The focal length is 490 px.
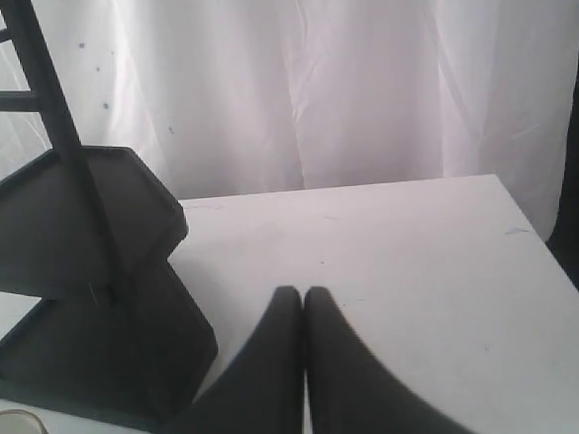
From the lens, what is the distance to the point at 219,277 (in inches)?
25.04

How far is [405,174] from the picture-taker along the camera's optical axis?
31.72 inches

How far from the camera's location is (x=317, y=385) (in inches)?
3.00

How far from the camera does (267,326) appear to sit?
9.5cm

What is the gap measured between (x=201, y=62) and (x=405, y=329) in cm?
48.1

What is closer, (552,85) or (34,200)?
(34,200)

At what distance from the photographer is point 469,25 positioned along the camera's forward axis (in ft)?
2.16

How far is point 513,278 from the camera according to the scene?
0.57 meters

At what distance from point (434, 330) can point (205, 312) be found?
25.9 cm

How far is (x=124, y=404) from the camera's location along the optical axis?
1.580 ft

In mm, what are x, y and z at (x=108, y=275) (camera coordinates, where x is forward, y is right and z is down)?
(369, -135, 44)

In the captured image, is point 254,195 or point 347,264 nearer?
point 347,264

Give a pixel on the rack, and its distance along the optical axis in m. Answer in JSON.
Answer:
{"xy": [86, 275], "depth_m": 0.370}

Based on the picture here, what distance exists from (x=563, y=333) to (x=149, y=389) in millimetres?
402

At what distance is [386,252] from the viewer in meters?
0.64

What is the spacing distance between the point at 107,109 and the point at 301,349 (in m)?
0.80

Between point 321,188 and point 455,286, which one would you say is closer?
point 455,286

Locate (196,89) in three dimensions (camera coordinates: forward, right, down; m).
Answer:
(0.756, -0.145, -0.199)
